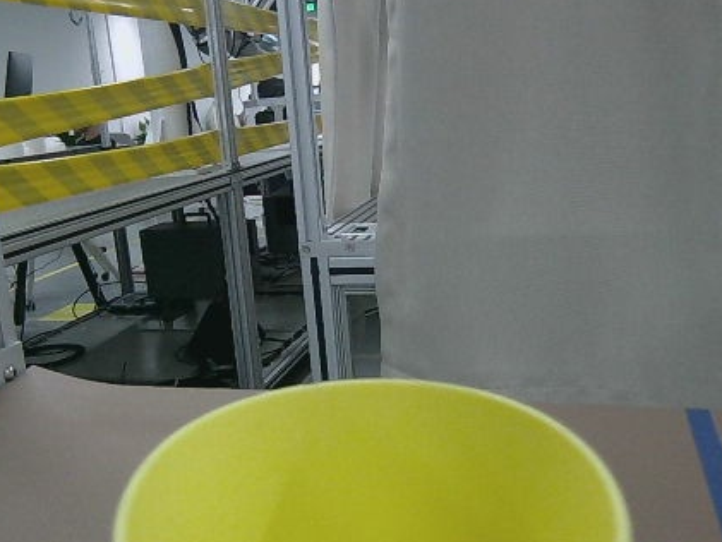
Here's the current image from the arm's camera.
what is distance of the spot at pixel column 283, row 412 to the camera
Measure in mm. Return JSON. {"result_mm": 146}
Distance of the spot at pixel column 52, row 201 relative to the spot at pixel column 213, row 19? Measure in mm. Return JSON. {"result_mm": 874}
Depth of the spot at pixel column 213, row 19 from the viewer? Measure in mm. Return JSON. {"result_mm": 2220}
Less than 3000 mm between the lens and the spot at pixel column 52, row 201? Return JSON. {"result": true}
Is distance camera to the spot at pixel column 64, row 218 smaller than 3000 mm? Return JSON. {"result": true}
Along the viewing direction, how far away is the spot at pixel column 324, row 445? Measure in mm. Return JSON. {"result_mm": 148}
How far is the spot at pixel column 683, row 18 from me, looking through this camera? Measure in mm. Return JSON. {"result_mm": 857}
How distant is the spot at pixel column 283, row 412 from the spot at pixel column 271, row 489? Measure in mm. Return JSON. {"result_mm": 14}
